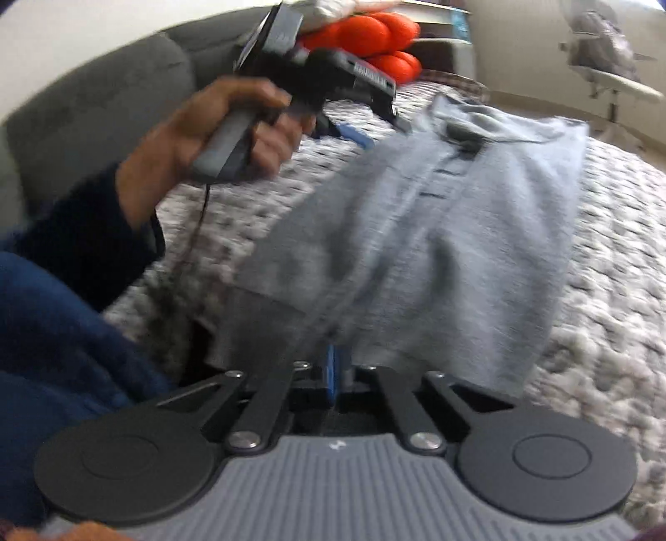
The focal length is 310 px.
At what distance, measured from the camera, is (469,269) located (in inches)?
7.01

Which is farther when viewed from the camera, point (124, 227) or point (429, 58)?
point (429, 58)

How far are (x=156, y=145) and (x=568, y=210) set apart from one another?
1.077 ft

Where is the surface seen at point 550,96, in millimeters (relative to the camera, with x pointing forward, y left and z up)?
(1515, -1544, 1282)

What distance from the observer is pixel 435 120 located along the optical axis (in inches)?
15.22

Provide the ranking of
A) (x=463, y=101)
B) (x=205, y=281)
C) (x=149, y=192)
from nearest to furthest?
(x=149, y=192), (x=205, y=281), (x=463, y=101)

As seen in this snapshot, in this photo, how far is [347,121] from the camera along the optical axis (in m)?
0.470

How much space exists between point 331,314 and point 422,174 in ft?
0.548

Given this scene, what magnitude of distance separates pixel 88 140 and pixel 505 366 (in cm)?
93.2

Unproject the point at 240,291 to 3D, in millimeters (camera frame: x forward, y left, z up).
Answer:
(229, 71, -12)

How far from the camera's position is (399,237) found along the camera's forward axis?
216 mm

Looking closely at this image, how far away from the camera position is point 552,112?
5.127 feet

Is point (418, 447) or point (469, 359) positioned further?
point (469, 359)

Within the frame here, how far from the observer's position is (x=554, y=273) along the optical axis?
0.158 metres

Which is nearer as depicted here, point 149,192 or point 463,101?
point 149,192

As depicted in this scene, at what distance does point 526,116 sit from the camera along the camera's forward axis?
5.007ft

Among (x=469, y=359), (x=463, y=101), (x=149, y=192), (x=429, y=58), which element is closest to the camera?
(x=469, y=359)

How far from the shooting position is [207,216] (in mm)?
329

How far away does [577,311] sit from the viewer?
142 millimetres

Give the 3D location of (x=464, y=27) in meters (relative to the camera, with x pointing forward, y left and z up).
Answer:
(1.367, -0.833, 1.592)

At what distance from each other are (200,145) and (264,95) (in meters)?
0.062

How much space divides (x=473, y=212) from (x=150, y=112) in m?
0.841

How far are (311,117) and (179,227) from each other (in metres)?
0.234
